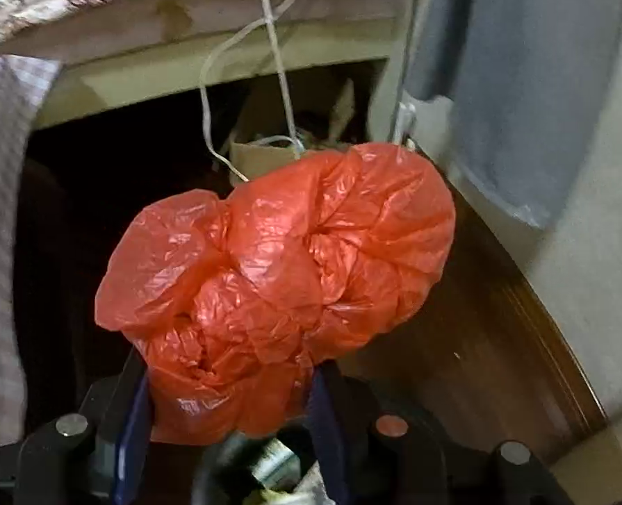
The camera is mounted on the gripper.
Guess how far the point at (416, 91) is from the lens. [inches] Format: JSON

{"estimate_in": 22.6}

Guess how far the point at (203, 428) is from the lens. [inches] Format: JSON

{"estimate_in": 3.7}

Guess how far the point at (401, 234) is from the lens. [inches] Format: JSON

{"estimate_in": 3.8}

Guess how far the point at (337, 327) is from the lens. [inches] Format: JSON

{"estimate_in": 3.8}

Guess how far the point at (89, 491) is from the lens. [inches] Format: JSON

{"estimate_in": 2.3}

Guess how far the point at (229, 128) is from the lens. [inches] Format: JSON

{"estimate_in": 36.3}

